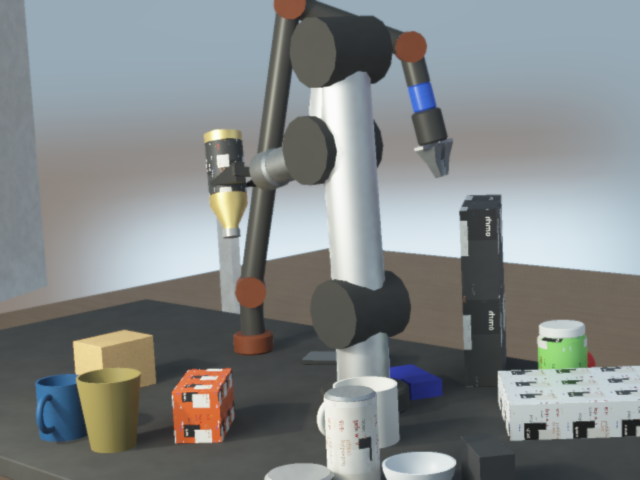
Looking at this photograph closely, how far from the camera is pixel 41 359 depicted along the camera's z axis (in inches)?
97.78

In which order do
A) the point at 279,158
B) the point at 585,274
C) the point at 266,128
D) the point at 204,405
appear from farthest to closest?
the point at 585,274
the point at 266,128
the point at 279,158
the point at 204,405

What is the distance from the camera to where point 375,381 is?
6.237 ft

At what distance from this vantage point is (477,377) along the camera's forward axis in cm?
212.6

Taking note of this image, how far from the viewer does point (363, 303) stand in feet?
6.396

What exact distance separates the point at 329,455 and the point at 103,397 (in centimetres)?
36.8

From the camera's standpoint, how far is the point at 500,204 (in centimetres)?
222.3

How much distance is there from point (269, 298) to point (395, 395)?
16.335 feet

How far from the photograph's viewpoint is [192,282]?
24.289ft

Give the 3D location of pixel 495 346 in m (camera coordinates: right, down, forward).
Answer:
(0.279, 0.169, 2.113)

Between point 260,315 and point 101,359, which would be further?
point 260,315

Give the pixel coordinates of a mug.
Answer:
[59,409]

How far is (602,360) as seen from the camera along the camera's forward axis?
517.1 cm

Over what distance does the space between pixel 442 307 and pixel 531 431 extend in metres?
4.535

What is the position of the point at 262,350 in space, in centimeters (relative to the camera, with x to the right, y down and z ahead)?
(-10.5, 20.2, 242.8)

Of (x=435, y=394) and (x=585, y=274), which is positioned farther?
(x=585, y=274)

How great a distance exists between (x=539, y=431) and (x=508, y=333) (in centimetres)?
393.2

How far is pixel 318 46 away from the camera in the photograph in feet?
6.301
